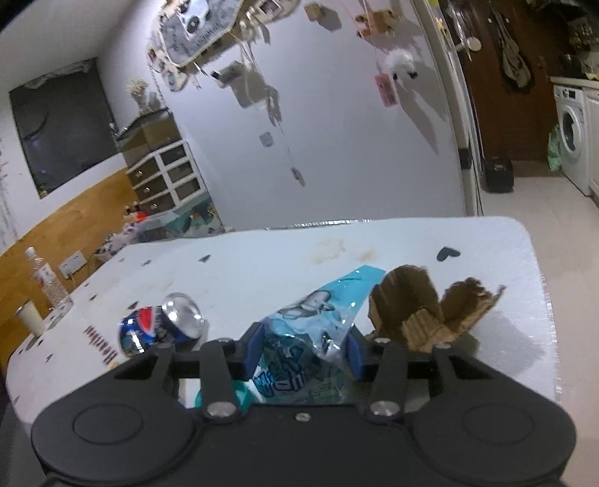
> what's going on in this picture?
A black gripper is at a white table with a few bits of litter on it, in a room with decorations on the wall behind.
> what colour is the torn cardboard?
Brown
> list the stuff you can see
A drinks can, a plastic wrapper, torn cardboard, a bottle, a white table, a small drawer unit and a washing machine.
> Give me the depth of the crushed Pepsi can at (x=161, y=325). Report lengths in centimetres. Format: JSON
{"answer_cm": 26.9}
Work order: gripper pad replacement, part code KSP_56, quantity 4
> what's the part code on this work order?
KSP_56
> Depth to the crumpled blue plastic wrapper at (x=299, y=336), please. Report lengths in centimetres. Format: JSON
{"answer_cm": 11.9}
